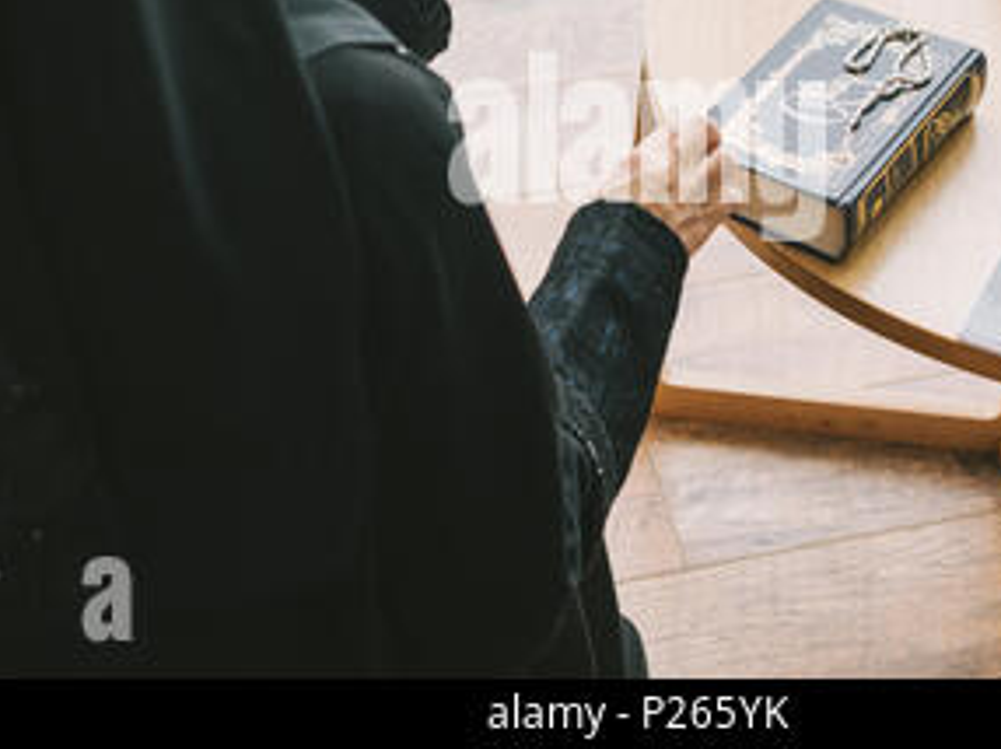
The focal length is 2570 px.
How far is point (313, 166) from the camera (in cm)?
122.6
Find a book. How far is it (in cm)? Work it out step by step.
Pixel: (841, 124)
Endpoints: (736, 215), (950, 40)
Span in pixels = √((950 - 736)² + (215 - 40)²) = 276 px
Physical span ≈ 17.7 cm
Distance = focal length × physical span / span in pixels = 2570 × 17.7 / 276 = 164.8 cm
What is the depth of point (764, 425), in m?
2.279
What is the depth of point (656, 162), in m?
1.595
